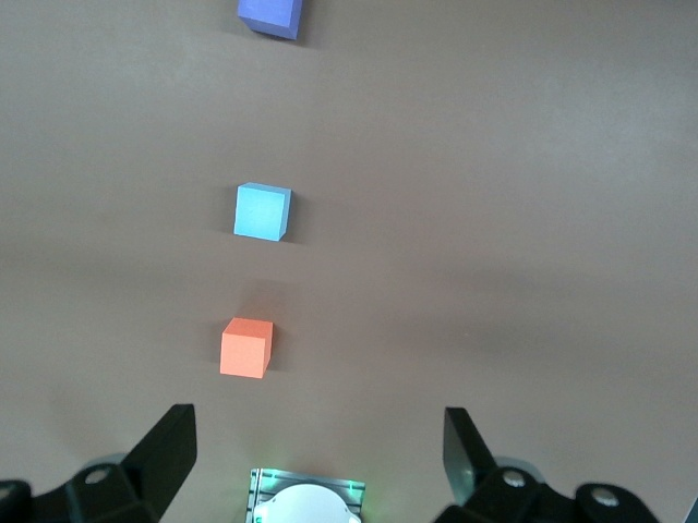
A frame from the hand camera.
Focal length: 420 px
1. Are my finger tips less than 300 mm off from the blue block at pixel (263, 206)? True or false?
False
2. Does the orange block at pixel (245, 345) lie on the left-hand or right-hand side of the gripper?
Left
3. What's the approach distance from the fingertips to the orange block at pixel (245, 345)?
410 mm
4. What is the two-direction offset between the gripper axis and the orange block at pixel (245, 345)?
Left by 131 mm, then down by 103 mm
